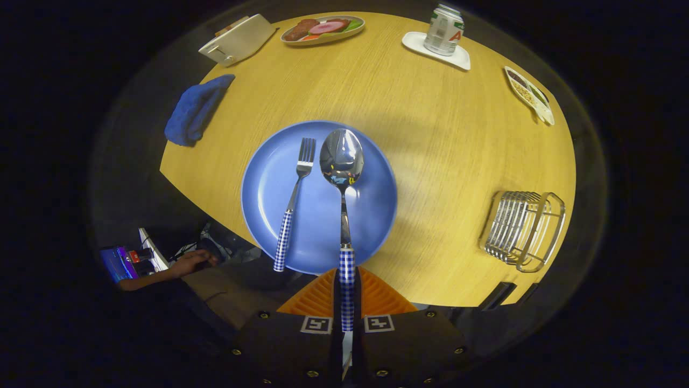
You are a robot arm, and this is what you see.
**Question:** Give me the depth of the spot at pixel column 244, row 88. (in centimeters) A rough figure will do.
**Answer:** 25 centimeters

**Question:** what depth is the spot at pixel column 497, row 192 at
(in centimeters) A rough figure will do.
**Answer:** 19 centimeters

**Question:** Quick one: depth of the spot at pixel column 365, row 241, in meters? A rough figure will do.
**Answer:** 0.21 meters

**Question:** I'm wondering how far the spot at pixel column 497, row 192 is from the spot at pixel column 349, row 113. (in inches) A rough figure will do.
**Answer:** 10 inches

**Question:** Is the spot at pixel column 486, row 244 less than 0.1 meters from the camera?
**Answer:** no

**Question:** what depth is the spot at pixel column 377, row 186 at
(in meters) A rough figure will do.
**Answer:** 0.21 meters

